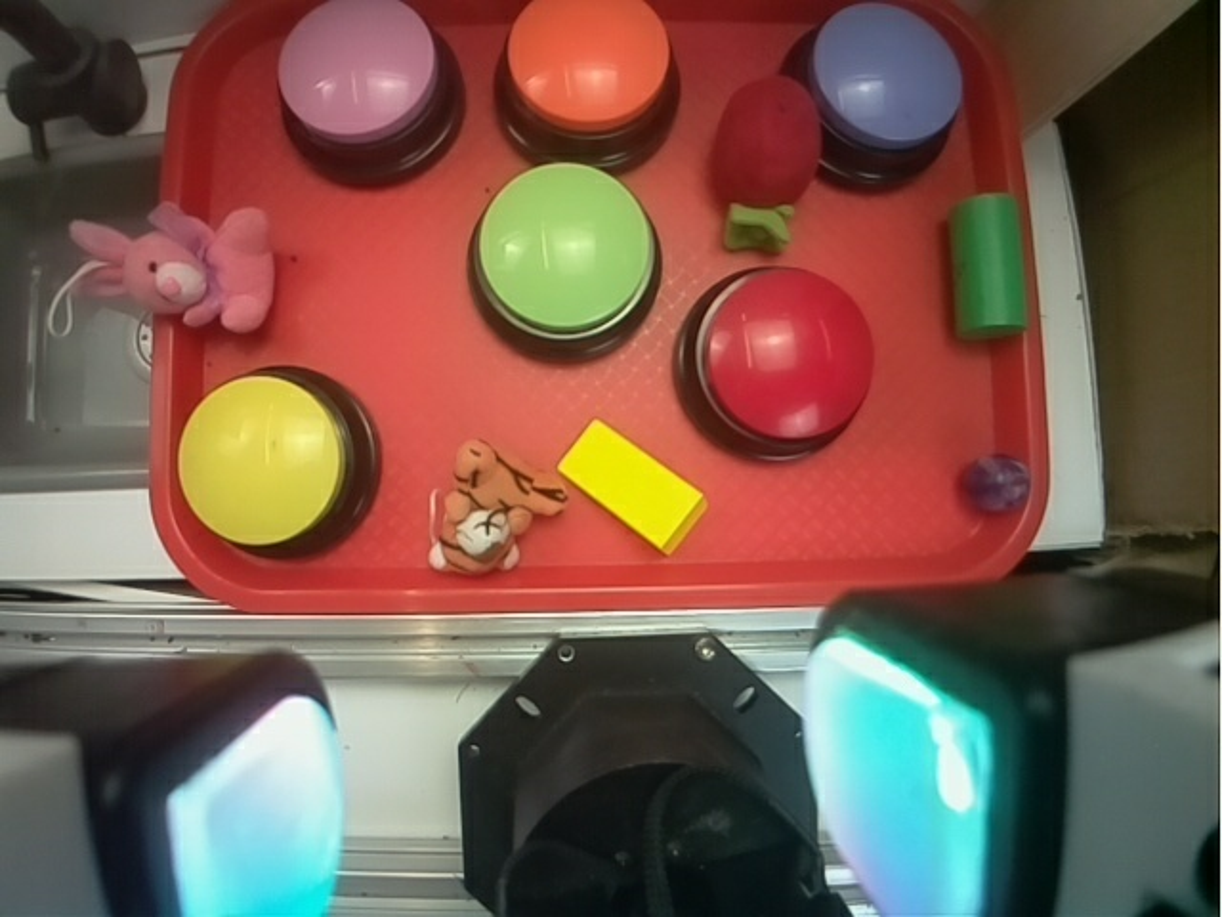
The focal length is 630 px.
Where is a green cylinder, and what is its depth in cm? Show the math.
Position in the image: (986, 262)
Edge pixels: (983, 195), (992, 337)
Apparent size = sqrt((992 - 983)^2 + (337 - 195)^2) = 142 px
Actual size: about 6.6 cm
Depth = focal length * actual size / apparent size = 630 * 6.6 / 142 = 29.3 cm
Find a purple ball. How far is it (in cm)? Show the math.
Position in the image: (993, 482)
Edge pixels: (961, 484), (1030, 484)
Apparent size = 1030 - 961 = 69 px
Actual size: about 2.9 cm
Depth = focal length * actual size / apparent size = 630 * 2.9 / 69 = 26.5 cm
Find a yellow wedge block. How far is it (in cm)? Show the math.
Position in the image: (634, 486)
Edge pixels: (574, 442), (690, 529)
Apparent size = sqrt((690 - 574)^2 + (529 - 442)^2) = 145 px
Actual size: about 6.4 cm
Depth = focal length * actual size / apparent size = 630 * 6.4 / 145 = 27.8 cm
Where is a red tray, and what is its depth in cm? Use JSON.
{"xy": [879, 554], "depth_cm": 28.9}
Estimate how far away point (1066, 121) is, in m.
0.307
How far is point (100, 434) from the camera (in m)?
0.287
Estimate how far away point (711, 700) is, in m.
0.254
